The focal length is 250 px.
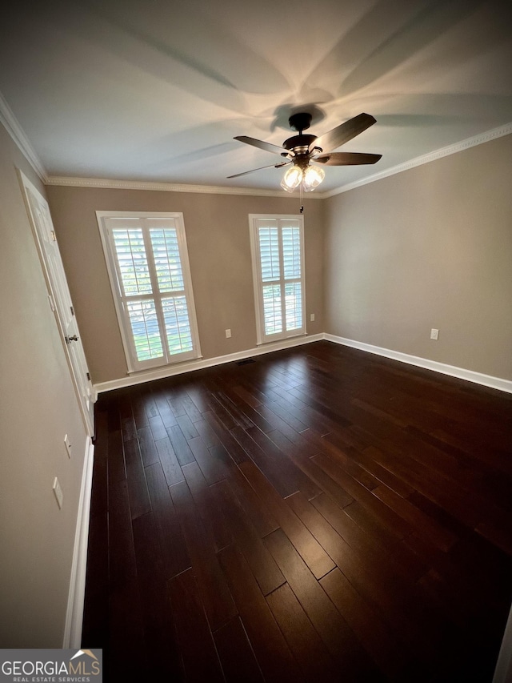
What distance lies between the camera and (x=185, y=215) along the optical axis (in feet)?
10.8

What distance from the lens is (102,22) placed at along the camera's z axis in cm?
105

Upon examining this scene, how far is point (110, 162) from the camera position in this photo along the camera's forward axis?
7.91 feet

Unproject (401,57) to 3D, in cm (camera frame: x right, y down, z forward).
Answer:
(76, -150, 133)

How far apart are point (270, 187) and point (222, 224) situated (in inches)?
35.3

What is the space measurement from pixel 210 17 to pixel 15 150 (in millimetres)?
1603

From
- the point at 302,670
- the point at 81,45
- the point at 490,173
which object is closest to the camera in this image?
the point at 302,670

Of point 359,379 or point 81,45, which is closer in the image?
point 81,45

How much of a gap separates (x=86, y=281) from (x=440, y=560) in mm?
3795

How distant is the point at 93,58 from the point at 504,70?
226 centimetres

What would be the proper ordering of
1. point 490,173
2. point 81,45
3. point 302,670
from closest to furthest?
point 302,670 → point 81,45 → point 490,173

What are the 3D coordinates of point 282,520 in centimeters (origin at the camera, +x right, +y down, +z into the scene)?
(16, 104, 147)

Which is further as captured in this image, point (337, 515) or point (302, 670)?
point (337, 515)

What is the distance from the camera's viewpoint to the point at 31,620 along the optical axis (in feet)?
2.59

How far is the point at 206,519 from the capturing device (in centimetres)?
152

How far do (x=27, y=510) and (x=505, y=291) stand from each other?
378 cm

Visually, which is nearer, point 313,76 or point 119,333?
point 313,76

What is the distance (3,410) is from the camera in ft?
2.93

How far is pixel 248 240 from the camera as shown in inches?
147

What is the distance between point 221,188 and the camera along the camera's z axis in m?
3.43

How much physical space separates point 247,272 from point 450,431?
305 cm

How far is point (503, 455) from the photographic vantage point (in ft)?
5.98

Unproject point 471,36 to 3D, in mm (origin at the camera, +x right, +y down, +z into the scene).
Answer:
(1043, -1474, 1224)
